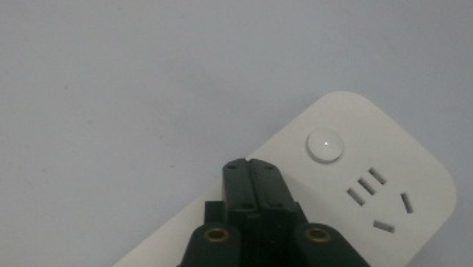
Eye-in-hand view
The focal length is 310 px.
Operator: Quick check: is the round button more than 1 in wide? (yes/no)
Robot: No.
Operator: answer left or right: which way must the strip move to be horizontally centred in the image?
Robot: left
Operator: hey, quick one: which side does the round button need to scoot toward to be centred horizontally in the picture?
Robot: left
